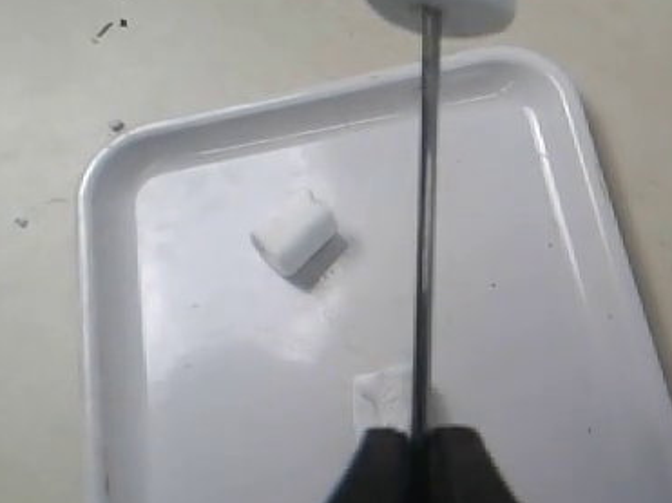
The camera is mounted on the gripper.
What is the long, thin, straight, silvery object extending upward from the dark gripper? A metal skewer or rod
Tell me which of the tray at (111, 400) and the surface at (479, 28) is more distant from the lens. the tray at (111, 400)
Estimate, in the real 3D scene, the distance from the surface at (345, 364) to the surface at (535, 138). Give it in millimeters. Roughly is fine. Looks like 104 millimetres.
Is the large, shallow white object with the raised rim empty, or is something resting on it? It is not empty, as small white pieces are resting on it.
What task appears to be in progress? Skewering soft white, marshmallow-like pieces
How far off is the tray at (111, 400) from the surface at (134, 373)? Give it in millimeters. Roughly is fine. My estimate is 11 millimetres.
